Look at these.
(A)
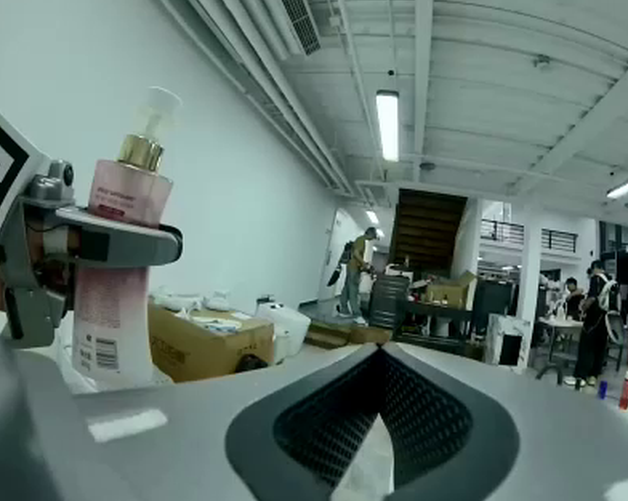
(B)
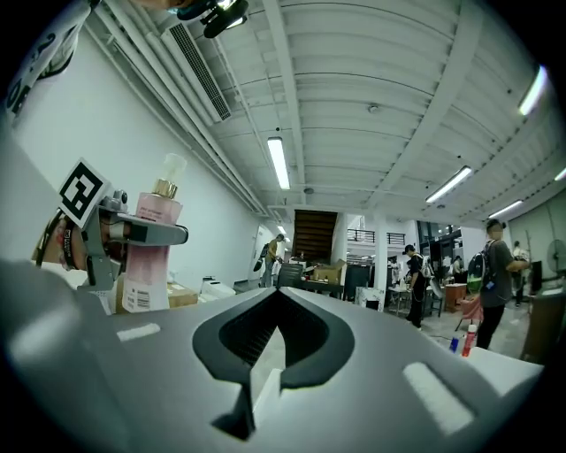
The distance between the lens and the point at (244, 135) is 5.8 ft.
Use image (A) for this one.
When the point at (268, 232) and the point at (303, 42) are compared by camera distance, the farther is the point at (268, 232).
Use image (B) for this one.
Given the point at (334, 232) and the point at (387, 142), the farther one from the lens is the point at (334, 232).
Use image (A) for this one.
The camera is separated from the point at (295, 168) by 10.7 ft.
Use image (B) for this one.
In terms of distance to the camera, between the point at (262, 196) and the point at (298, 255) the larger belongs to the point at (298, 255).
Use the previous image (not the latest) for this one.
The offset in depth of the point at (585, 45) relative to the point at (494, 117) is -3.6 ft.
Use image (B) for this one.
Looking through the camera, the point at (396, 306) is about 7.9 ft away.
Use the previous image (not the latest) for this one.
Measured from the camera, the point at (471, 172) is 9.4 ft away.
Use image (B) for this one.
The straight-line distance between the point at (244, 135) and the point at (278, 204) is 7.6 ft.
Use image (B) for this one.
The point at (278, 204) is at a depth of 12.8 ft.
